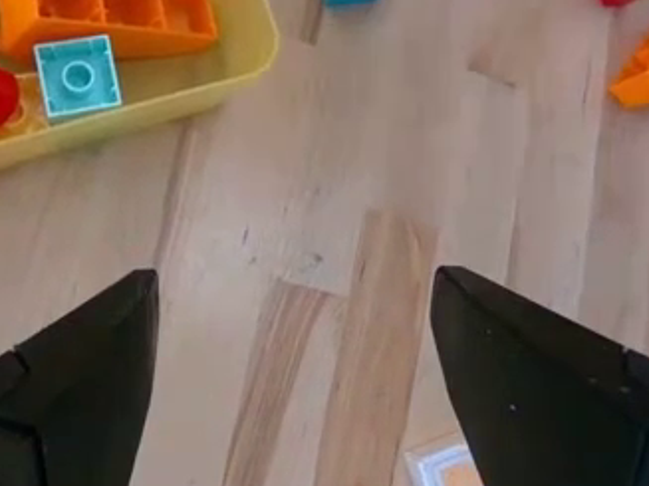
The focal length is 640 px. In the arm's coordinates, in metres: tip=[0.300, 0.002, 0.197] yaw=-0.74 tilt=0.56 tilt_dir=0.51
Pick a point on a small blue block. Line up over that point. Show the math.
Small blue block: pixel (72, 62)
Where the gripper would land: (182, 296)
Offset right in the image ≈ -0.053 m
Offset up in the image ≈ 0.101 m
Image right, in the arm's axes = (cos(yaw), sin(yaw)) = (cos(-0.74), sin(-0.74)) = (0.738, -0.674)
Image up, in the arm's axes = (-sin(yaw), cos(yaw)) = (0.674, 0.738)
Move = offset right × image right + offset up × image up = -0.053 × (0.738, -0.674) + 0.101 × (0.674, 0.738) = (0.029, 0.110) m
Goal = tip + move = (0.300, 0.002) + (0.029, 0.110) = (0.329, 0.112) m
Distance to move = √(0.029² + 0.110²) = 0.114 m
Lined up to begin with (within 0.02 m)? 0.114 ≥ 0.02, so no
